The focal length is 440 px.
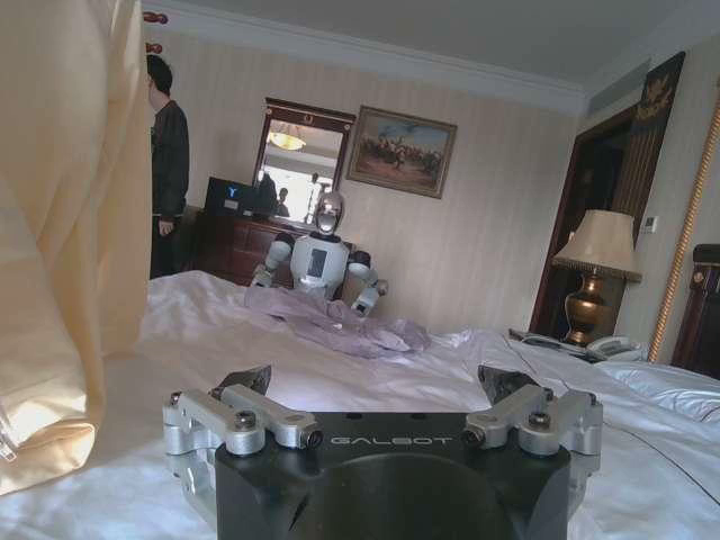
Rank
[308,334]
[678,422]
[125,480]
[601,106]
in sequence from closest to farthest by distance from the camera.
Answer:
[125,480], [678,422], [308,334], [601,106]

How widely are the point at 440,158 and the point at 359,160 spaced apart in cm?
66.4

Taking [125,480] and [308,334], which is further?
[308,334]

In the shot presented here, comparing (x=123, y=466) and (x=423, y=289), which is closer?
(x=123, y=466)

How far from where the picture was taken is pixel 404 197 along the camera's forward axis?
3.65 m

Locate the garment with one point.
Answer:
(68, 225)

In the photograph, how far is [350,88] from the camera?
3.61 m

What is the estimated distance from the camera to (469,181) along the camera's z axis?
3.62 metres

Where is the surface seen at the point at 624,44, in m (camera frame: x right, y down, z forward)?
(1.753, -1.485, 2.831)

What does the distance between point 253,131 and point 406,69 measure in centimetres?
135.6

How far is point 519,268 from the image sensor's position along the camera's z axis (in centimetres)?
363.6

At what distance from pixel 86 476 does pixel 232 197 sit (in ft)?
9.83

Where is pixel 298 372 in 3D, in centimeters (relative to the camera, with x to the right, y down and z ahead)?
(-10.9, 19.4, 85.5)

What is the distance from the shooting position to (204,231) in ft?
10.59

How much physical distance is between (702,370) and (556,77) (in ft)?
8.57

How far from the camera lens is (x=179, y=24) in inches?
143.21

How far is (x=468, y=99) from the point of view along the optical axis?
3576 millimetres

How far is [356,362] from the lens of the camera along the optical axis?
41.40 inches
